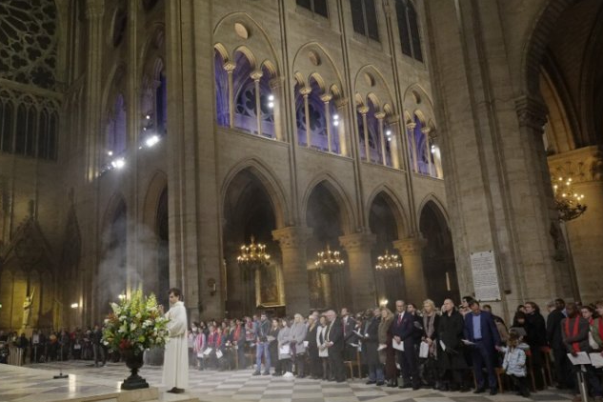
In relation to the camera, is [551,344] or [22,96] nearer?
[551,344]

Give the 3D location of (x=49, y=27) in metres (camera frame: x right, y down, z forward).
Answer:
(-12.87, -8.81, 24.07)

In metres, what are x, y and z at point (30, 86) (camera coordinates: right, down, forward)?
(-13.06, -5.50, 22.58)

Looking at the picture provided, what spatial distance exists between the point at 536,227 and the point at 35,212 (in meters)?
20.4

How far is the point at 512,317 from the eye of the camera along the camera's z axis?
9.30 m

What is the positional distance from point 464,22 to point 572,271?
23.1 ft

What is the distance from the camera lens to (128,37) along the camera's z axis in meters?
19.1

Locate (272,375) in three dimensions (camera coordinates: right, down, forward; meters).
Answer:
(-0.72, 4.01, 11.40)

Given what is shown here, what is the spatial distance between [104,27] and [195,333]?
15.2m

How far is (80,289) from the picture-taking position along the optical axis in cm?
1982

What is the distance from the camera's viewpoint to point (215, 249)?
14.8 metres

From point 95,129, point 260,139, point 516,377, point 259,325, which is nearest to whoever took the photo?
point 516,377

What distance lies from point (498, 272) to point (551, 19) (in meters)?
5.06

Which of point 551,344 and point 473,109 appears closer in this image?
point 551,344

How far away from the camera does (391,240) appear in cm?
2525

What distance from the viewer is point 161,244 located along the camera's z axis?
18.8 m

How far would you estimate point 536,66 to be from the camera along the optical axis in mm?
10626

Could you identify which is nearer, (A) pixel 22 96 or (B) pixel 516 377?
(B) pixel 516 377

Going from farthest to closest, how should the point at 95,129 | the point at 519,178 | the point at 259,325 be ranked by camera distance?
the point at 95,129 > the point at 259,325 > the point at 519,178

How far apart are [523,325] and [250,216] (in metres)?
15.9

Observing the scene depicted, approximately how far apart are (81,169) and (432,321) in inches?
703

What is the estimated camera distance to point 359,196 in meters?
20.1

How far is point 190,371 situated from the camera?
12986 millimetres
